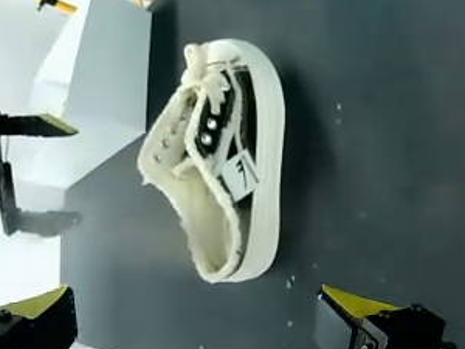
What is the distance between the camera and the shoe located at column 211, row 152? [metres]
0.275 metres.
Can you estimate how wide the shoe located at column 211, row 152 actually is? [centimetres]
13.6 centimetres.
